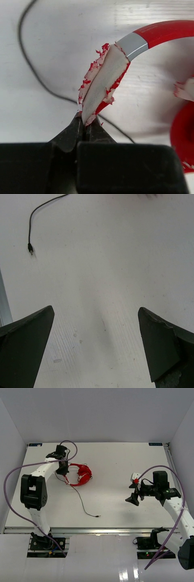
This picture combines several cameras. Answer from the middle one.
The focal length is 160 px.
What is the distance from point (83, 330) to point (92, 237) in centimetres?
18.6

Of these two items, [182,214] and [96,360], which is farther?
[182,214]

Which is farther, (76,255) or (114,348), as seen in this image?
(76,255)

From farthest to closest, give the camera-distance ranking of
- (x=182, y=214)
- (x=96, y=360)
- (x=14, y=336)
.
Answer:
(x=182, y=214)
(x=96, y=360)
(x=14, y=336)

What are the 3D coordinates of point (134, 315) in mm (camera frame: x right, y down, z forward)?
(70, 46, 292)

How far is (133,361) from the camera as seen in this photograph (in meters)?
0.276

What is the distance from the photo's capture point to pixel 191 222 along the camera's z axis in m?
0.333

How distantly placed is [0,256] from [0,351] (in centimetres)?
30.0

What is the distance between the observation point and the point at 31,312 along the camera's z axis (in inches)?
11.56

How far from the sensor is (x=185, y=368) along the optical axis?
6.6 centimetres

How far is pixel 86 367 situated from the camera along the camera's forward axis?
10.80 inches

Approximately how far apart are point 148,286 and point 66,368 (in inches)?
8.35

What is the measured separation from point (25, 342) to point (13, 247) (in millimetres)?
281

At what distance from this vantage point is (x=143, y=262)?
31.4 centimetres

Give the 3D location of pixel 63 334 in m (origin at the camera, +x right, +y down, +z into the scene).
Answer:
(-0.061, 0.078, 0.286)

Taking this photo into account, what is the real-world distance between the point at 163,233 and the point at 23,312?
320mm

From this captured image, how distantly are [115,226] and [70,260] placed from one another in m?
0.119

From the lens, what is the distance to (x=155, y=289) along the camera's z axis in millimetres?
302

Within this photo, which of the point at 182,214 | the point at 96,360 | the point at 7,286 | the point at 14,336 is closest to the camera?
the point at 14,336

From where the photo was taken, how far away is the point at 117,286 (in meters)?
0.304

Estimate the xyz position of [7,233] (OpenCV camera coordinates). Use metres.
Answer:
(-0.183, -0.117, 0.327)

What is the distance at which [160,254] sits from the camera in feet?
1.040

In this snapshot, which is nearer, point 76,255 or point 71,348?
point 71,348
